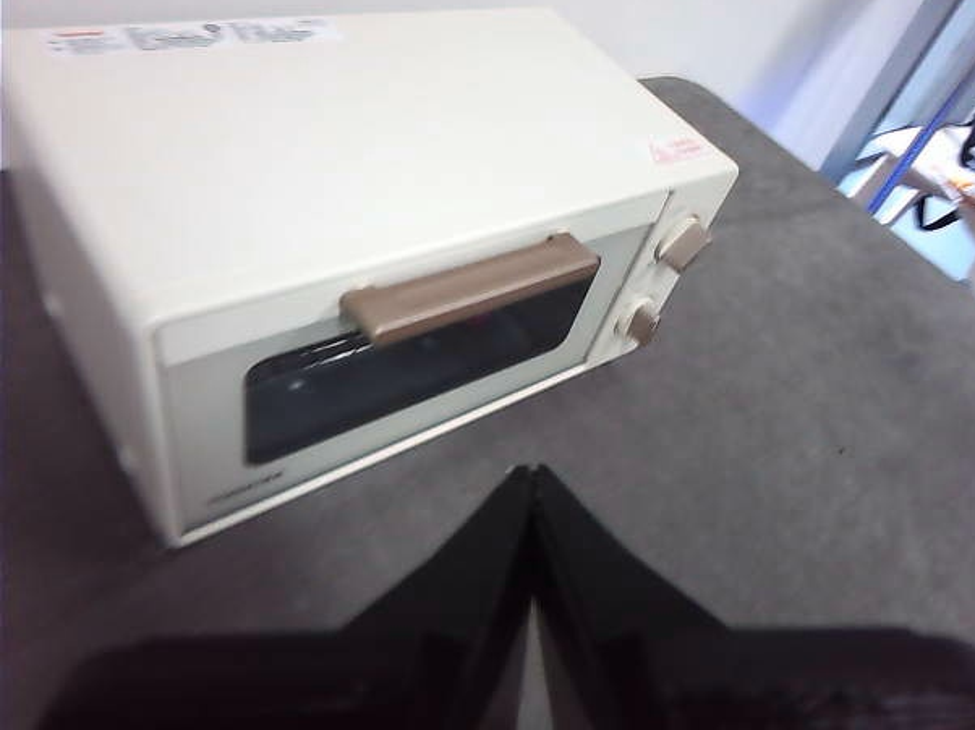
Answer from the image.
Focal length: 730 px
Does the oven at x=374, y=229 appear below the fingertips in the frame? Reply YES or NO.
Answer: NO
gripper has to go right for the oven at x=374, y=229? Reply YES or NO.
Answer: NO
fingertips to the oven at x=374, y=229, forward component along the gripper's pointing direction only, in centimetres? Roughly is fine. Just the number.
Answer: 23
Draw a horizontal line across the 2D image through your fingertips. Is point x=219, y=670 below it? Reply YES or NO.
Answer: YES
